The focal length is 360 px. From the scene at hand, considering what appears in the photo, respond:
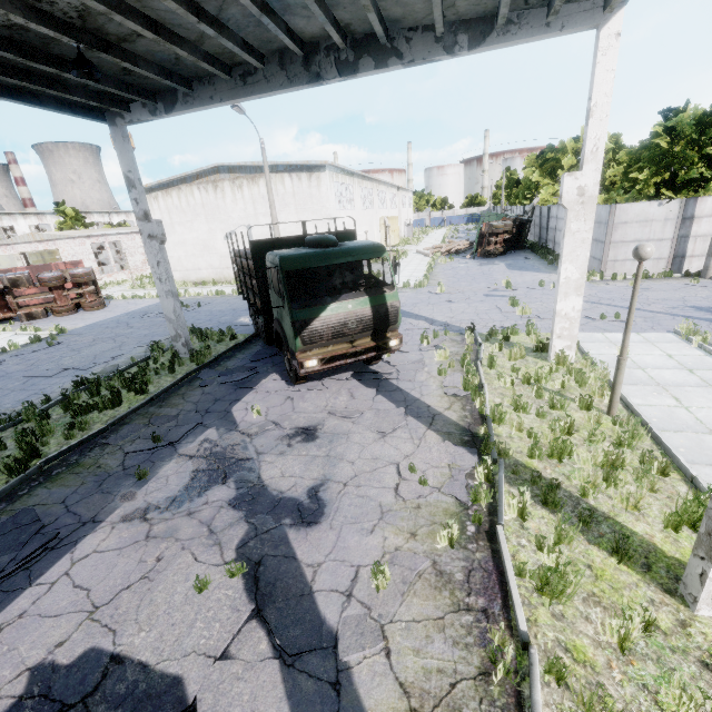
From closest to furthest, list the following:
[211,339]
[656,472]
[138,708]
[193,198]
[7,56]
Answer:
1. [138,708]
2. [656,472]
3. [7,56]
4. [211,339]
5. [193,198]

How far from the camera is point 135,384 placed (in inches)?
447

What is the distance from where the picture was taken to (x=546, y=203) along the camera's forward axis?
1843 inches

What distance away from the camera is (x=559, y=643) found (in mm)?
3754

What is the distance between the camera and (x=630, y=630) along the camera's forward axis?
3.64m

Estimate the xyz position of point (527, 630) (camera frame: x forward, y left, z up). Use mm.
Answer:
(3896, -1881, -3002)

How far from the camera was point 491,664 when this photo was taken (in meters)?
3.63

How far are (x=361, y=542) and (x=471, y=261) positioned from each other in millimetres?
28178

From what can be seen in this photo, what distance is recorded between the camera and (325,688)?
3578 mm

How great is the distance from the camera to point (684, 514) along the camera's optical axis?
4.85m

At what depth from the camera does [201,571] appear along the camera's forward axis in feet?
15.9

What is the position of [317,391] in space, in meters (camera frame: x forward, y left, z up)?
(9.65, 1.04, -0.95)

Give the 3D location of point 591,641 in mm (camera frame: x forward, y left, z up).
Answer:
(3746, -2476, -3003)

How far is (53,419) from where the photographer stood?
9625mm

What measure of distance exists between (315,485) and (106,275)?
1623 inches

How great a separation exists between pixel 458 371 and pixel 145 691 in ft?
28.9

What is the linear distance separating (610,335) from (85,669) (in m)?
14.3

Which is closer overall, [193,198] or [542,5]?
[542,5]

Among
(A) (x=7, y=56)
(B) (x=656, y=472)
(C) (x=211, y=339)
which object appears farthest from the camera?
(C) (x=211, y=339)

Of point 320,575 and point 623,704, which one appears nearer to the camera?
point 623,704

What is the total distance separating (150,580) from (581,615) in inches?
212

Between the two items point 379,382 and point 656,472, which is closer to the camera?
point 656,472

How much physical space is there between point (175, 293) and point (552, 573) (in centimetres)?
1323
